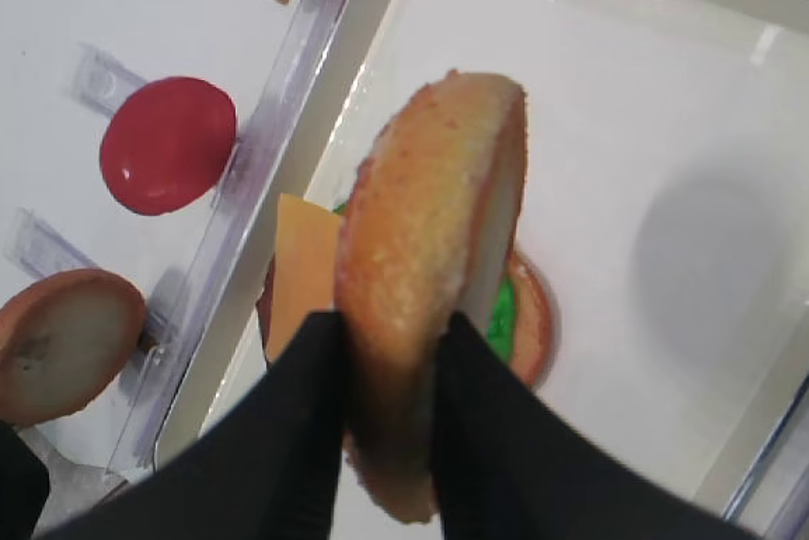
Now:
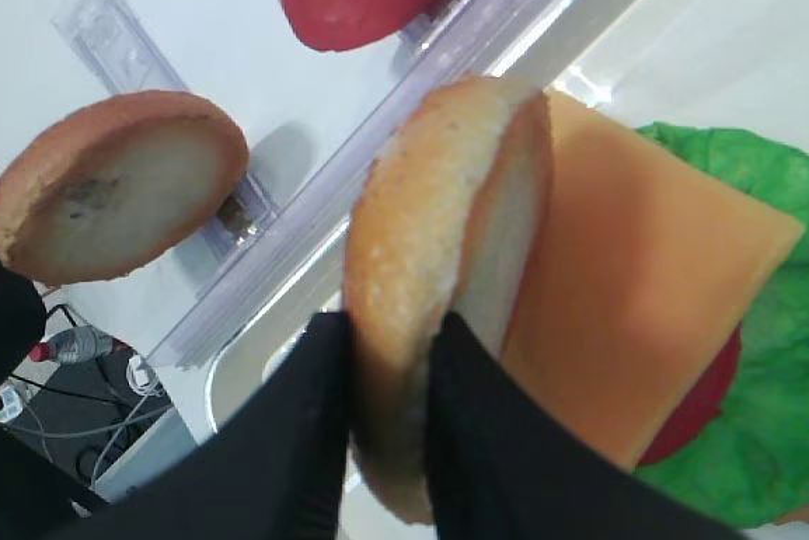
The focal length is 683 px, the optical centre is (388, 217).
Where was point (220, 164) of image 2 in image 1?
[124, 309]
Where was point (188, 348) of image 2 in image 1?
[142, 451]
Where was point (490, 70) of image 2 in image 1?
[264, 193]
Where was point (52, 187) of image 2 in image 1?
[4, 350]
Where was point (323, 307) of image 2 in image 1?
[221, 385]
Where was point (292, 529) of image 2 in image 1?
on the gripper
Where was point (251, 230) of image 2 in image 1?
[160, 349]
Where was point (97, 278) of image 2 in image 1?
[60, 414]
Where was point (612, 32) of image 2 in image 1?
[330, 148]
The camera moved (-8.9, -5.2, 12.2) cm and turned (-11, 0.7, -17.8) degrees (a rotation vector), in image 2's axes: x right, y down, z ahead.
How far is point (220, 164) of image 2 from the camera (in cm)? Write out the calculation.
Match in image 1: (124, 309)
Lens distortion: small
With the camera's turn undone = (124, 309) rotated by (11, -0.7, 17.8) degrees = (118, 92)
Parallax in x = 118 - 220 = -102 px
Pixels from centre = 118 - 388 = -270 px
Depth = (focal length * move right - pixels from centre * move ahead) / parallax = (683 * (-8.9) - (-270) * 12.2) / (-102) = (-6078.7 - (-3294)) / (-102) = -2784.7 / (-102) = 27.3 cm
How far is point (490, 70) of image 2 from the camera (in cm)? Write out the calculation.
Match in image 1: (264, 193)
Lens distortion: small
With the camera's turn undone = (264, 193) rotated by (11, -0.7, 17.8) degrees = (286, 21)
Parallax in x = 286 - 490 = -204 px
Pixels from centre = 286 - 388 = -102 px
Depth = (focal length * move right - pixels from centre * move ahead) / parallax = (683 * (-8.9) - (-102) * 12.2) / (-204) = (-6078.7 - (-1244.4)) / (-204) = -4834.3 / (-204) = 23.7 cm
